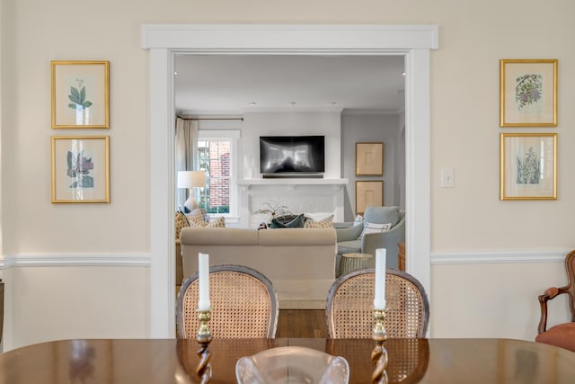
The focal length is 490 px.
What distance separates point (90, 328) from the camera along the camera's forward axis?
9.59 feet

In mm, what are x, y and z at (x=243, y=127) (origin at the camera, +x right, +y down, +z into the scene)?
(-827, -1203, 9148)

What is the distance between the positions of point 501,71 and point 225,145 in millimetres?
6878

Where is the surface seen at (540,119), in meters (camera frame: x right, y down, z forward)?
(1.51, -0.43, 2.93)

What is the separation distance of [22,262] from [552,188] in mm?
3175

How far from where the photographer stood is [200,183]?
834cm

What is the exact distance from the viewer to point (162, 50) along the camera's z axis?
9.44ft

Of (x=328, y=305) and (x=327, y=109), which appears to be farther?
(x=327, y=109)

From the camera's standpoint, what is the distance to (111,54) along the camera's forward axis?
2891mm

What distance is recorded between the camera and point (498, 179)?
116 inches

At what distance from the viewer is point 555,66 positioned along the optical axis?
9.59 feet

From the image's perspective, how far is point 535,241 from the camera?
2.97 meters

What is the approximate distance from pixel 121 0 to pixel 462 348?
2594mm

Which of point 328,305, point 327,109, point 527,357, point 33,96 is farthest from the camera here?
point 327,109

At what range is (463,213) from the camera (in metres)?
2.95

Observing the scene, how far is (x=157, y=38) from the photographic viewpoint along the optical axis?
9.41ft

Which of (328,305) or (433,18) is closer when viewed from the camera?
(328,305)

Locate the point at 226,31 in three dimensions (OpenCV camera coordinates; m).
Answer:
(-0.36, -0.94, 2.88)

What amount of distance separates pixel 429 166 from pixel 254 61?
318 cm

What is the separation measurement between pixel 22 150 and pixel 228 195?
6.47m

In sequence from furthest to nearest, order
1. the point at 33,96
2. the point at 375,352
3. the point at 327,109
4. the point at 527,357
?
the point at 327,109
the point at 33,96
the point at 527,357
the point at 375,352

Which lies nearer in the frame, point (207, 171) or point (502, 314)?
point (502, 314)

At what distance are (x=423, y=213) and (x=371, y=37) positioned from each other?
1.08 metres
